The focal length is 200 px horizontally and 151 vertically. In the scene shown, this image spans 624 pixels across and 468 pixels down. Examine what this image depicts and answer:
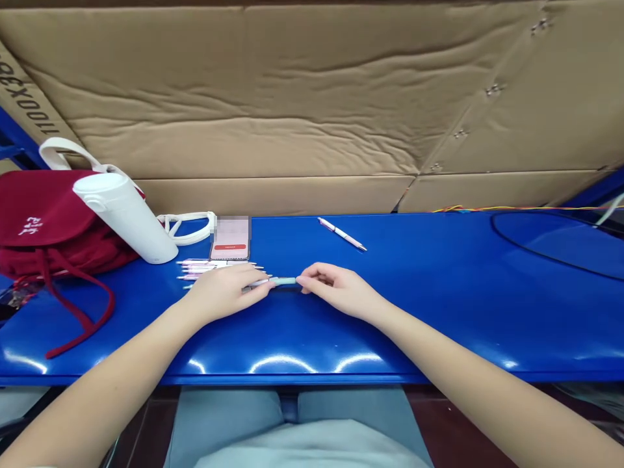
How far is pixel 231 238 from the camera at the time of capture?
40.6cm

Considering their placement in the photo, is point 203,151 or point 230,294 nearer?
point 230,294

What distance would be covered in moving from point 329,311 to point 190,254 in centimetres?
28.0

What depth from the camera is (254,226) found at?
1.476 feet

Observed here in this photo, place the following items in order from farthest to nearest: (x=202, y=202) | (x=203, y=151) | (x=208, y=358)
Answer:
(x=202, y=202) > (x=203, y=151) > (x=208, y=358)

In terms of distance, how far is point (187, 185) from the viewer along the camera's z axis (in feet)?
1.27

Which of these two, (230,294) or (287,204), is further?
(287,204)

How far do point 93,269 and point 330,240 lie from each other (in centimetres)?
43.7

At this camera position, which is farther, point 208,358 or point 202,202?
point 202,202

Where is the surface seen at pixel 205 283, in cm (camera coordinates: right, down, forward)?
(-13.5, 8.4, 23.7)

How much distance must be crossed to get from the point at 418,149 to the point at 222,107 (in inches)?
14.66

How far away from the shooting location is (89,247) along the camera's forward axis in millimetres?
245

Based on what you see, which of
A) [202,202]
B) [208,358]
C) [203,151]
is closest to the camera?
[208,358]

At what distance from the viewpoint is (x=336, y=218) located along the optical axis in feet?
1.74

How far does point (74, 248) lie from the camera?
235 mm

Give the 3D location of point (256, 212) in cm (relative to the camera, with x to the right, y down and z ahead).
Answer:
(-13.4, -7.0, 47.6)

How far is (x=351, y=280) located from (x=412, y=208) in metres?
0.41

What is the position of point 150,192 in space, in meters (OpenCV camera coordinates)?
(-0.355, -0.124, 0.383)

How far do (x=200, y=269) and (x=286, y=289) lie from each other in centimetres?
16.0

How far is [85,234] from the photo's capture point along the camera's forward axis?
242 mm

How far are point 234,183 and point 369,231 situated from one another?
13.06 inches

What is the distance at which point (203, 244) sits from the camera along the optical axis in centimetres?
38.3

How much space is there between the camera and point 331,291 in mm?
275
